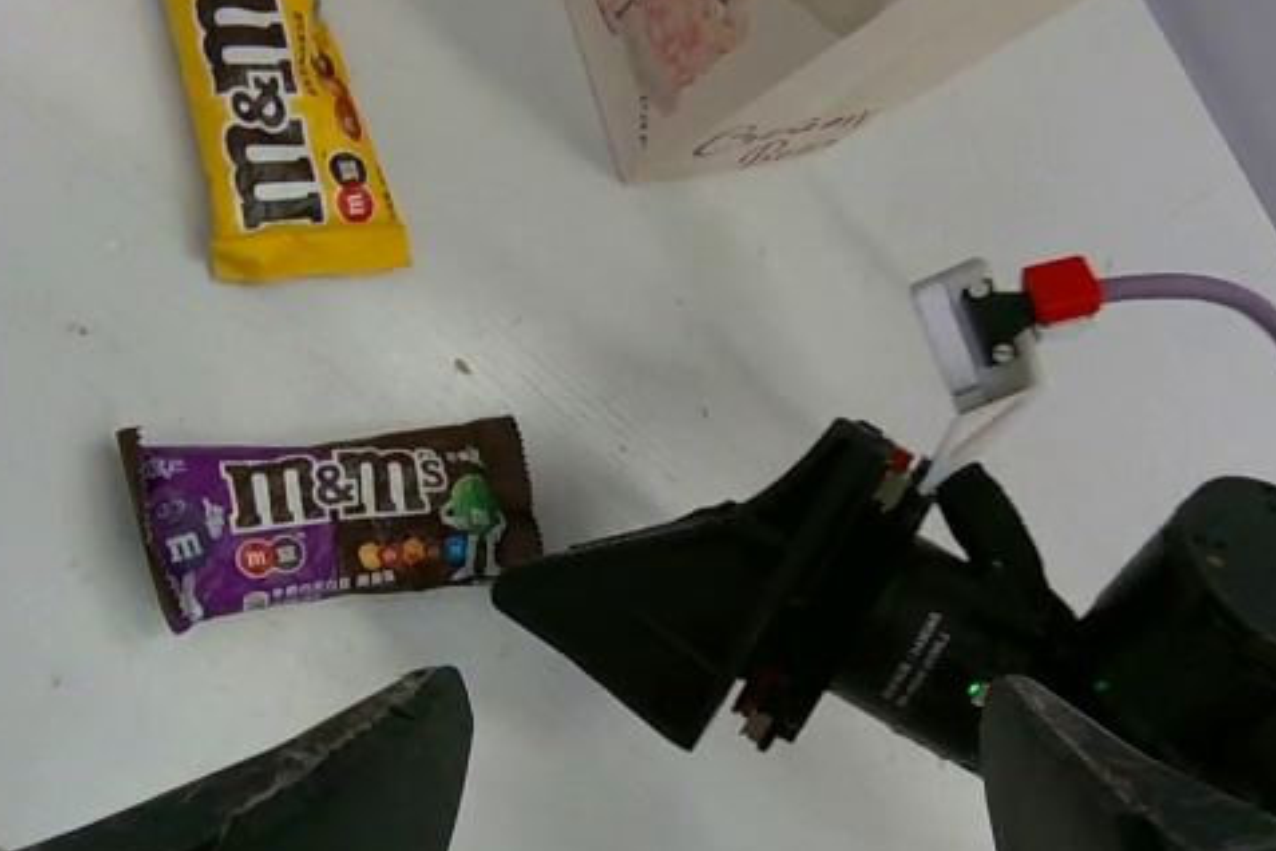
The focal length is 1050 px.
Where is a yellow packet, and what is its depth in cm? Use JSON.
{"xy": [300, 194], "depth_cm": 33.6}
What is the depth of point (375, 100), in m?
0.37
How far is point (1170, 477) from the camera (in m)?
0.65
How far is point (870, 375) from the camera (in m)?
0.51
